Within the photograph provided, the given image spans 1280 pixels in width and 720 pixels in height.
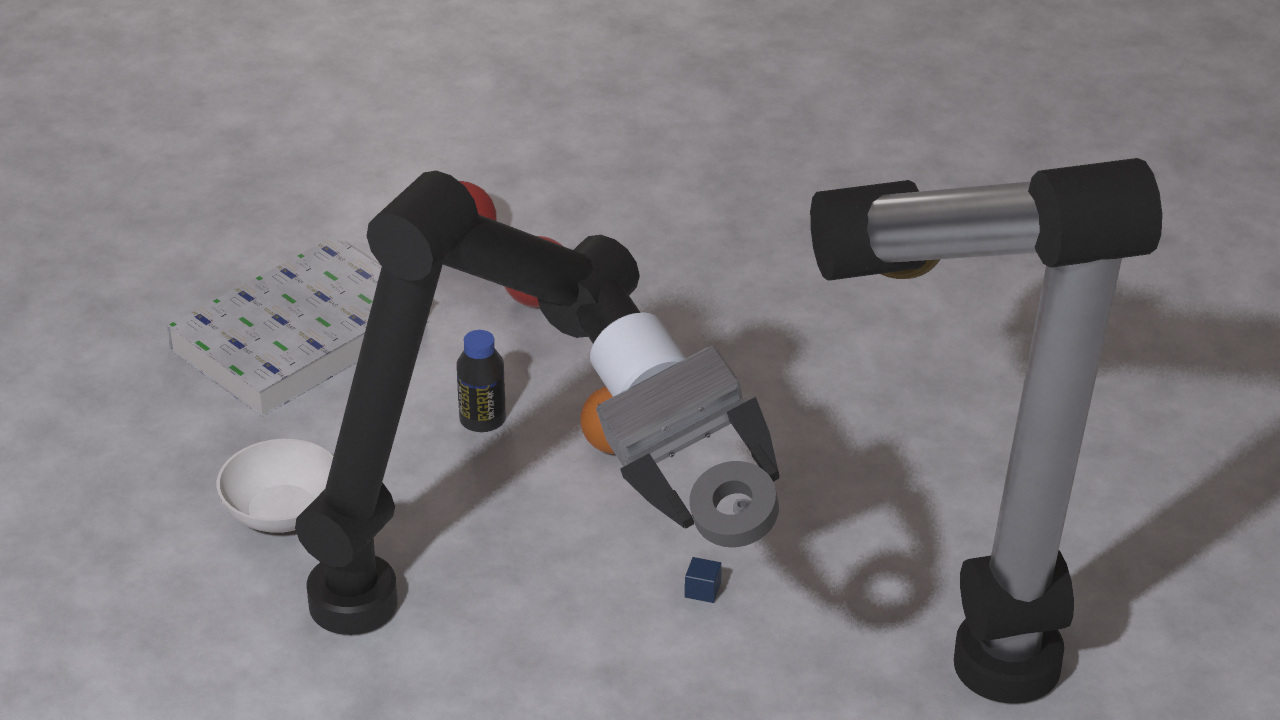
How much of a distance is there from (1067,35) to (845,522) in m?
0.943

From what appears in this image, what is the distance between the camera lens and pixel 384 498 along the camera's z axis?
2.320 meters

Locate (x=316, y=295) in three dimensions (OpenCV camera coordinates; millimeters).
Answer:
(-338, -67, 2707)

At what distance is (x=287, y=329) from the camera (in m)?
2.662

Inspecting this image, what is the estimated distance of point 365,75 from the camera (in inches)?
122.06

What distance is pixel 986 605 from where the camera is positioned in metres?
2.234

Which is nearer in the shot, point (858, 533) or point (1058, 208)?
point (1058, 208)

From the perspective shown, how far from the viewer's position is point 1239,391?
263.9cm

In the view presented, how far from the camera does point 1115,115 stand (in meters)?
3.036

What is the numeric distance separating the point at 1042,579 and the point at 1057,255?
1.303ft

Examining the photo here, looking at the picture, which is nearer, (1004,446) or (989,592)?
(989,592)

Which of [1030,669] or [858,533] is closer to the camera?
[1030,669]

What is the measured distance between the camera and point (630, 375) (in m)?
2.111

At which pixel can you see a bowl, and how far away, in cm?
(273, 482), 251.7 cm

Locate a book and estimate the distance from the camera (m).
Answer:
[283, 327], 2.664 m

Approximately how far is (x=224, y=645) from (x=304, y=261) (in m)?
0.541

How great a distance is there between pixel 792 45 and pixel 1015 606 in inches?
43.39

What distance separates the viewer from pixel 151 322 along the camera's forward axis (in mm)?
2725

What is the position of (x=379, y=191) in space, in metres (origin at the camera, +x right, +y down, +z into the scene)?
(-0.293, -0.189, 2.912)
